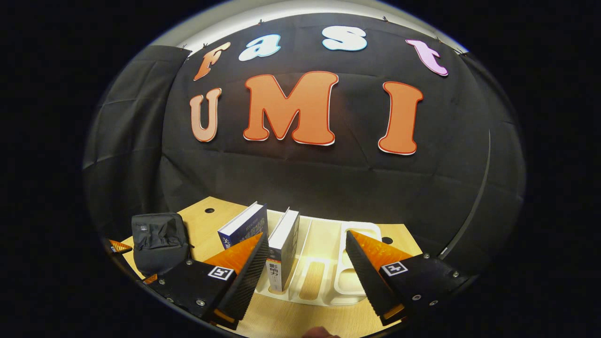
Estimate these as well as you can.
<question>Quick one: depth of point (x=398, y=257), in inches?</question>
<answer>3.2 inches.</answer>
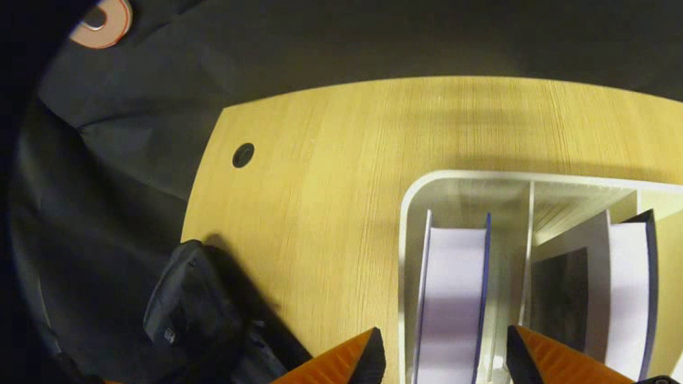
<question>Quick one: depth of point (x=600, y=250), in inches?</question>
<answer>4.0 inches.</answer>
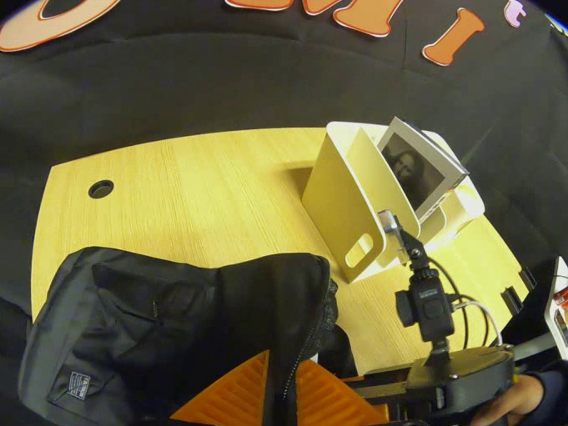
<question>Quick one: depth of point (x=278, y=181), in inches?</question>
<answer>23.2 inches.</answer>
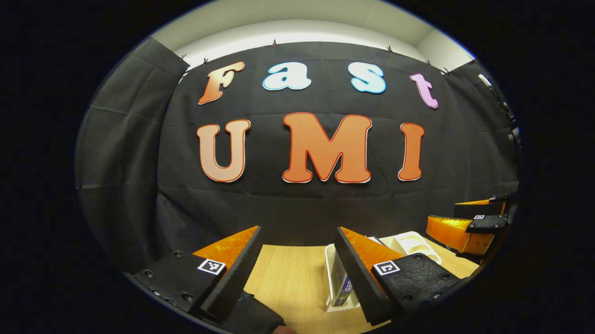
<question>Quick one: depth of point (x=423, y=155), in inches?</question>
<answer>20.9 inches.</answer>
